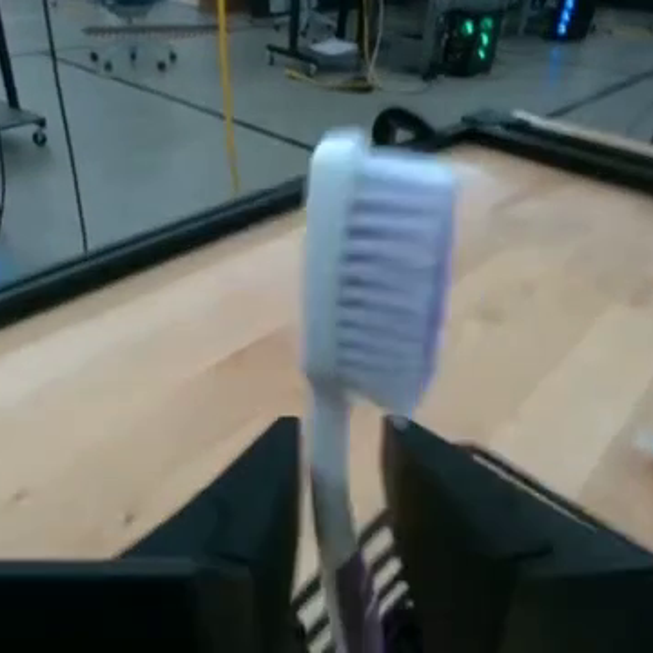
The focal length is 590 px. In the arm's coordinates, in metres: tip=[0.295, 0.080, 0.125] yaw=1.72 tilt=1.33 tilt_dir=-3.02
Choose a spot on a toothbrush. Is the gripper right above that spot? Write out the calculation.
Toothbrush: pixel (372, 272)
Where the gripper would land: (336, 434)
Error right in the image ~ 0.001 m
Error up in the image ~ -0.003 m
Image right, in the arm's axes = (cos(yaw), sin(yaw)) = (cos(1.72), sin(1.72)) = (-0.149, 0.989)
Image up, in the arm's axes = (-sin(yaw), cos(yaw)) = (-0.989, -0.149)
Move = error right * image right + error up * image up = 0.001 * (-0.149, 0.989) + (-0.003) * (-0.989, -0.149) = (0.003, 0.001) m
Goal = tip + move = (0.295, 0.080) + (0.003, 0.001) = (0.298, 0.081) m
Length of the move = sqrt(0.003**2 + 0.001**2) = 0.003 m
Lined up (within 0.02 m)? 0.003 < 0.02, so yes
